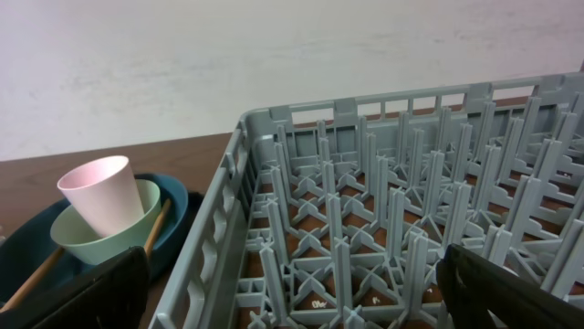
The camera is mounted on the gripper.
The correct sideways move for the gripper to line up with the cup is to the left.
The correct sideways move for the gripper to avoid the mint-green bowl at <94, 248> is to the right.
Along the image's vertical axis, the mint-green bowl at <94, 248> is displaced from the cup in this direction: down.
